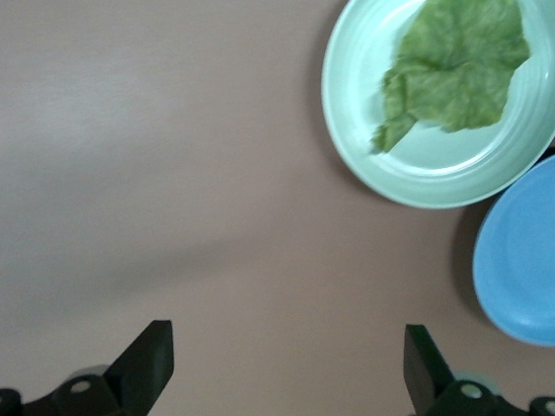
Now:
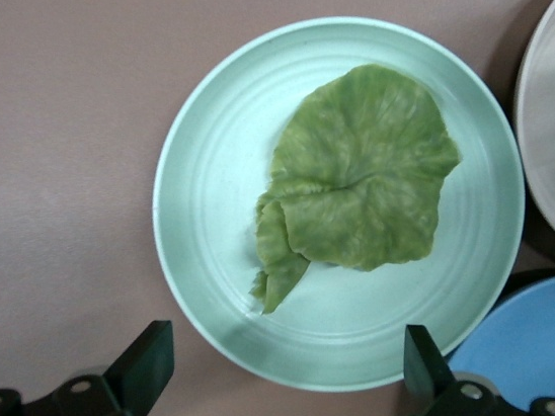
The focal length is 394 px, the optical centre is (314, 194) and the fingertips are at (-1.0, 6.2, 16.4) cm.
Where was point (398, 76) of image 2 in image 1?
out of view
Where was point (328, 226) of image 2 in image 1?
[434, 95]
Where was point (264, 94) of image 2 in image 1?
out of view
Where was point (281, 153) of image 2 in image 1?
[407, 40]
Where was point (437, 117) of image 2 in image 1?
[518, 22]
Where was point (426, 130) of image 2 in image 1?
[509, 31]
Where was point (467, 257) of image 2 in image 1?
[522, 129]
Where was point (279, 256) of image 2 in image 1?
[397, 114]
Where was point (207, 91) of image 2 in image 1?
out of view
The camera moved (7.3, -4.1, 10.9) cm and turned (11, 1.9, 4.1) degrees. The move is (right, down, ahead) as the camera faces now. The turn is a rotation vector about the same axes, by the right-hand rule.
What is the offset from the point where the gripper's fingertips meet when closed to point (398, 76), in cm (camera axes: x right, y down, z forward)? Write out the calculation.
Same point in image 1: out of view, so can't triangulate
Estimated depth ≈ 21.6 cm
Right of the camera = (x - centre x) × depth / focal length = (398 - 314) × 21.6 / 394 = 4.6 cm
Down from the camera = (y - centre y) × depth / focal length = (76 - 194) × 21.6 / 394 = -6.5 cm
From the fingertips = (right, down, depth) - fingertips = (4.6, -6.5, 21.6) - (-1.0, 6.2, 16.4) = (5.6, -12.7, 5.2) cm
Between the fingers? no
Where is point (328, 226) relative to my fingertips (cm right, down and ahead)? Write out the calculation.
Same point in image 1: (434, 95)
Lens distortion: small
With the camera's turn undone = (434, 95) rotated by (-11, -1.9, -4.1) degrees = (412, 166)
Disparity in x = 412 - 328 = 84 px
Pixels from centre = 412 - 314 = 98 px
Depth = (focal length × move right - pixels from centre × move ahead) / disparity = (394 × 7.3 - 98 × 10.9) / 84 = (2876.2 - 1068.2) / 84 = 1808 / 84 = 21.5 cm
Right of the camera = (x - centre x) × depth / focal length = (328 - 314) × 21.5 / 394 = 0.8 cm
Down from the camera = (y - centre y) × depth / focal length = (226 - 194) × 21.5 / 394 = 1.7 cm
From the fingertips = (right, down, depth) - fingertips = (0.8, 1.7, 21.5) - (-1.0, 6.2, 16.4) = (1.8, -4.5, 5.1) cm
Between the fingers? no
